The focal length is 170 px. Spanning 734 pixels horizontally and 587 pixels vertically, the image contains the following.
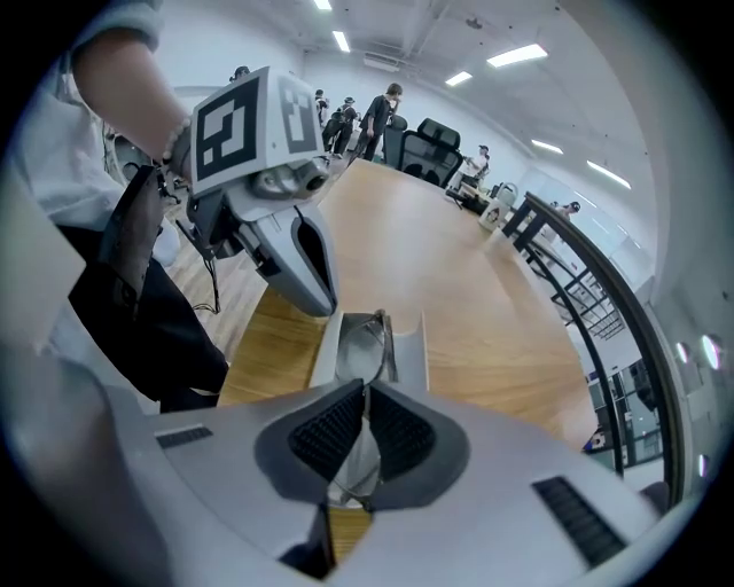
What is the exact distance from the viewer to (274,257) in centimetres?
11.7

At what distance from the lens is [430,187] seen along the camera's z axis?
0.79 m

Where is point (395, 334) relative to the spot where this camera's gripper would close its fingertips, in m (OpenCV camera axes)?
(0.036, -0.005, 0.092)

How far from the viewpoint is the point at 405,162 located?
3.845 ft

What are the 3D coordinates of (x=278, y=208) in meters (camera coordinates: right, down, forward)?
(-0.071, -0.066, 0.115)

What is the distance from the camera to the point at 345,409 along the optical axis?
0.09 meters

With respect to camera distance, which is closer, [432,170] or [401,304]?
[401,304]

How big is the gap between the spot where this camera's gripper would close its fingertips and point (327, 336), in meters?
0.06

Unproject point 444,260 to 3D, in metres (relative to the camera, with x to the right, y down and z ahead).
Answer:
(0.155, -0.068, 0.341)

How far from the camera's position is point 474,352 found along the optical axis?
0.21 meters

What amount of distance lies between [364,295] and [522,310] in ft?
1.28

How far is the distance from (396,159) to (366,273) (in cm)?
157.8

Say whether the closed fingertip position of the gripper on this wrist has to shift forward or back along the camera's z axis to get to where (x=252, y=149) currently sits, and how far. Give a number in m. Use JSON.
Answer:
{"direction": "back", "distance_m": 0.040}

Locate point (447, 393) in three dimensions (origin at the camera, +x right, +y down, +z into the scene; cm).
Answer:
(8.7, 11.3, 16.8)

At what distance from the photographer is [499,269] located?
0.42 m

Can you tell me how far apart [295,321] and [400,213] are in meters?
0.39

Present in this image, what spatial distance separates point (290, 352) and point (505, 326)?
1.158ft

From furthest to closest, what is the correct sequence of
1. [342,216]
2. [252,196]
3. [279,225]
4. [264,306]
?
[342,216] > [264,306] > [279,225] > [252,196]

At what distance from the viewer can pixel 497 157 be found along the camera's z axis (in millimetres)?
3289

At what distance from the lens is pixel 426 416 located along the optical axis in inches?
2.50

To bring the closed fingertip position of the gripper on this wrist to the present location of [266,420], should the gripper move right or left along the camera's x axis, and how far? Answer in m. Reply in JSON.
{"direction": "left", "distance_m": 0.034}

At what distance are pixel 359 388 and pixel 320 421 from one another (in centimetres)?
3.8

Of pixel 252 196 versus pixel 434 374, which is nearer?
pixel 252 196

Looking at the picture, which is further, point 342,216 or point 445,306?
point 342,216

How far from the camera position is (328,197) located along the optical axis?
0.37 m

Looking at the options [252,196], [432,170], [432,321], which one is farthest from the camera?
[432,170]

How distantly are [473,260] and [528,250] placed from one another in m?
0.71
